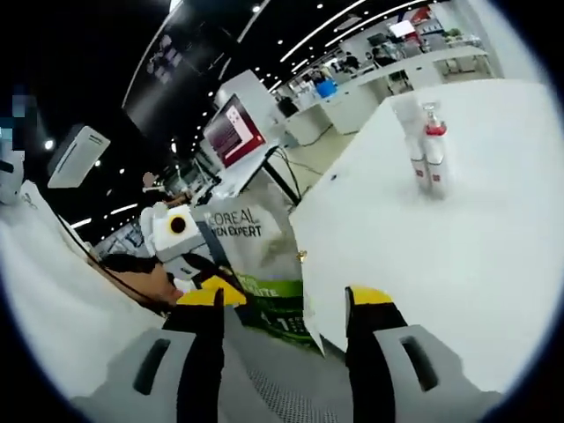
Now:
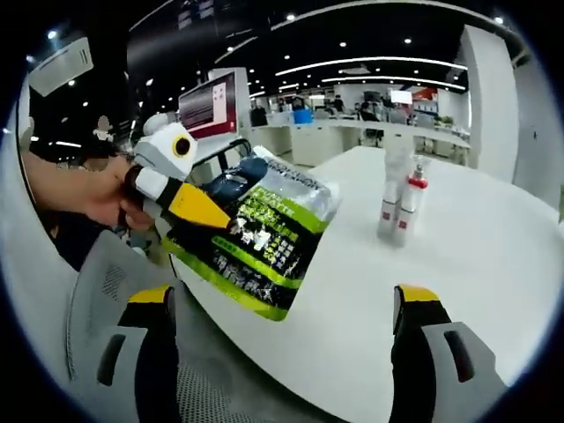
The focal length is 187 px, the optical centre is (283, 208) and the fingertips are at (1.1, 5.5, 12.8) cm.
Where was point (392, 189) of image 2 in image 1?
[415, 146]
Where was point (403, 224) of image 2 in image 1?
[436, 177]
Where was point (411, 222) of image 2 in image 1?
[444, 172]
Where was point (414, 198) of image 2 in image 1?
[437, 148]
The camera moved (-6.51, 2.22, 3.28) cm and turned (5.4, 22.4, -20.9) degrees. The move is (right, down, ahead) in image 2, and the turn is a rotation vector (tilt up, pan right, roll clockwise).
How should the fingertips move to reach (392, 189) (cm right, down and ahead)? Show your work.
Match in image 1: (415, 146)
Lens distortion: too large to triangulate
Estimated depth ≈ 29.8 cm
Right of the camera ≈ 19.8 cm
Down from the camera ≈ -3.3 cm
Offset = (right, down, depth) - fingertips = (19.8, -3.3, 29.8) - (1.1, 5.5, 12.8) = (18.7, -8.8, 17.0) cm
If I closed now, would that point be between the fingertips? no
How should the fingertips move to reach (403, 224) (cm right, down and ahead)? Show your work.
Match in image 1: (436, 177)
Lens distortion: too large to triangulate
Estimated depth ≈ 28.7 cm
Right of the camera ≈ 21.5 cm
Down from the camera ≈ 2.9 cm
Offset = (right, down, depth) - fingertips = (21.5, 2.9, 28.7) - (1.1, 5.5, 12.8) = (20.4, -2.6, 15.9) cm
If I closed now, would that point be between the fingertips? no
